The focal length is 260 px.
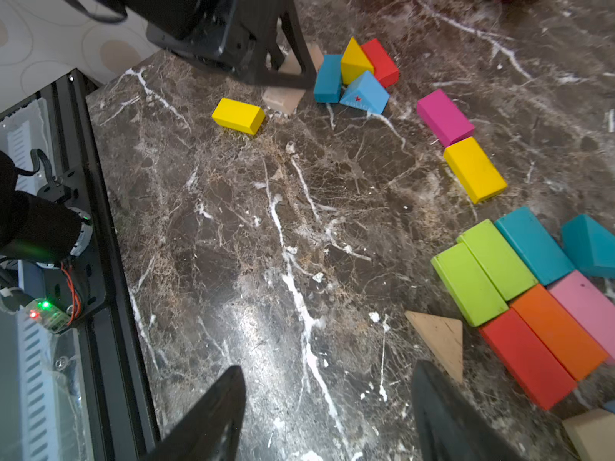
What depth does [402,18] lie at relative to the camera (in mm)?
336

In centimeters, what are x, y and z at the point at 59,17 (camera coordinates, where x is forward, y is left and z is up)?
(42.3, 37.1, 29.9)

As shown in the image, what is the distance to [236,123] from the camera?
0.327 m

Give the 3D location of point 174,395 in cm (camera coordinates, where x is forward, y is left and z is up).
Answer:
(25.7, 12.4, -14.5)

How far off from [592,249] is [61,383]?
49.1cm

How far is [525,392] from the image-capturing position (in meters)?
0.182

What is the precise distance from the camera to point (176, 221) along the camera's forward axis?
321 mm

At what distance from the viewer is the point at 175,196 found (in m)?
0.334

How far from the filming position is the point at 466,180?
0.765 ft

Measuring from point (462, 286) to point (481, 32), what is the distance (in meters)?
0.300

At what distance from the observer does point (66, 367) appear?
11.36 inches

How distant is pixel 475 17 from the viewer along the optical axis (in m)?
0.307

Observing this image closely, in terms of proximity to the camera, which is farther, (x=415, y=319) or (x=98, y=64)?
(x=98, y=64)

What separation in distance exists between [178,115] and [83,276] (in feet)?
0.727

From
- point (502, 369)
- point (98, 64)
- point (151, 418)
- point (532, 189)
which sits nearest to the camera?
point (502, 369)

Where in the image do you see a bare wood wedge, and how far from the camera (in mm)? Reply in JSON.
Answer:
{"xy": [437, 340], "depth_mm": 186}

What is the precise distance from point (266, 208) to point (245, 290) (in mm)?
85

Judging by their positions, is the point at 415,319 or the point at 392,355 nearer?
the point at 415,319
